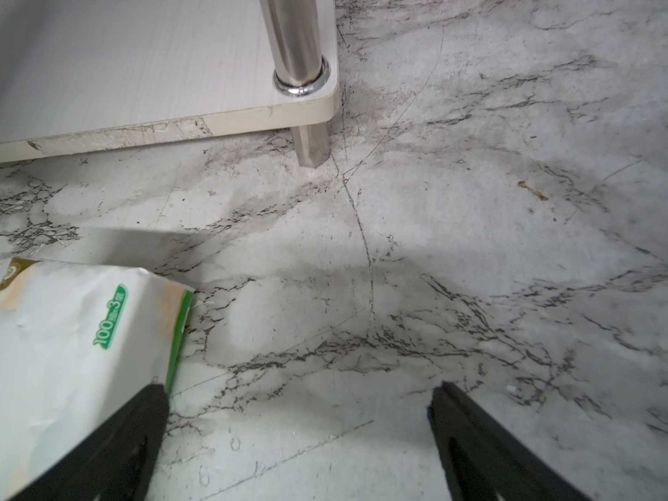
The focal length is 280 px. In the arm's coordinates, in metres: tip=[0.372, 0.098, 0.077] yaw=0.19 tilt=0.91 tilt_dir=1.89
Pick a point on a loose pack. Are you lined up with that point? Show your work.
Loose pack: pixel (38, 368)
Spot straight below the gripper: (319, 395)
Gap right in the image ≈ -0.122 m
Gap up in the image ≈ 0.010 m
Image right, in the arm's axes = (cos(yaw), sin(yaw)) = (cos(0.19), sin(0.19)) = (0.982, 0.189)
Image up, in the arm's axes = (-sin(yaw), cos(yaw)) = (-0.189, 0.982)
Move = gap right * image right + gap up * image up = -0.122 * (0.982, 0.189) + 0.010 * (-0.189, 0.982) = (-0.122, -0.013) m
New position = tip + move = (0.372, 0.098) + (-0.122, -0.013) = (0.250, 0.085) m
Distance to move = sqrt((-0.122)^2 + (-0.013)^2) = 0.123 m
Lined up (within 0.02 m)? 0.123 >= 0.02, so no
